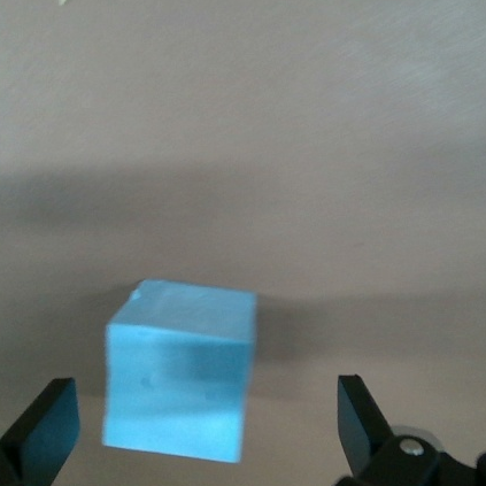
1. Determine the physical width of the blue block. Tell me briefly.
6.1cm or so.
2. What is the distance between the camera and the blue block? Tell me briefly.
Roughly 18.3cm from the viewpoint.
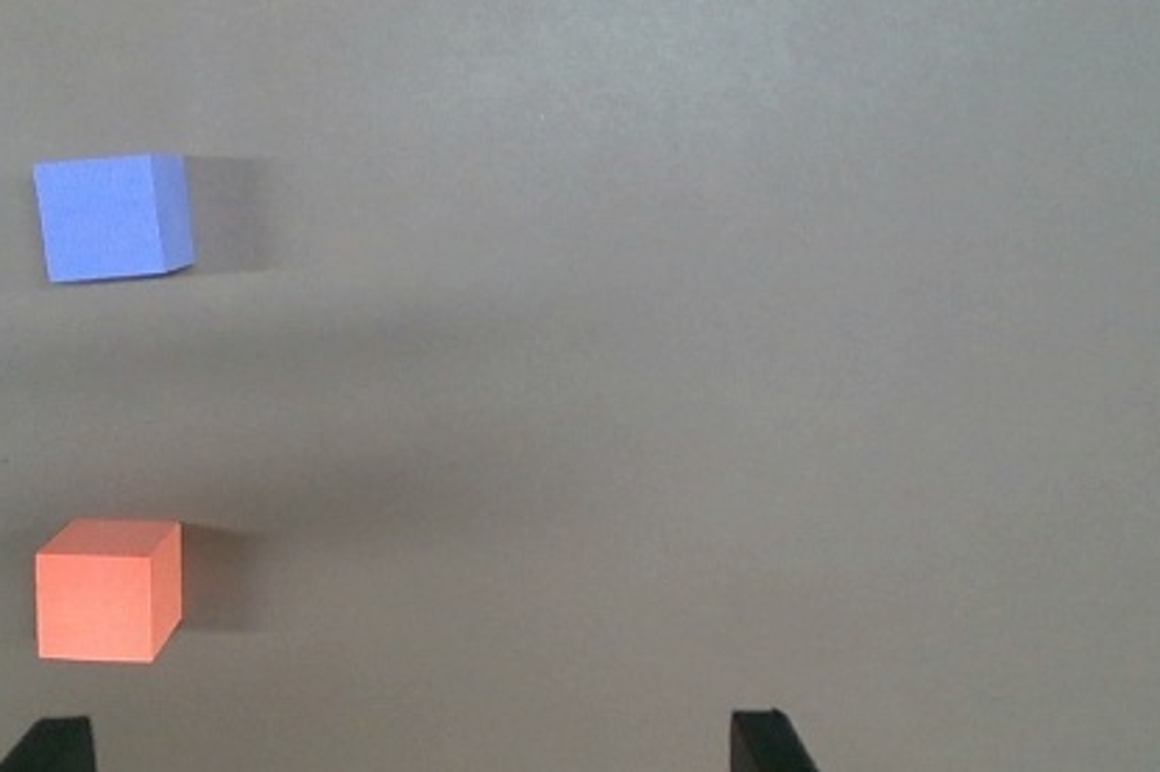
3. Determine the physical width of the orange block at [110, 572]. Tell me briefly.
7.8cm or so.
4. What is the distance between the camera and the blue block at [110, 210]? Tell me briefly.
Roughly 53.4cm from the viewpoint.
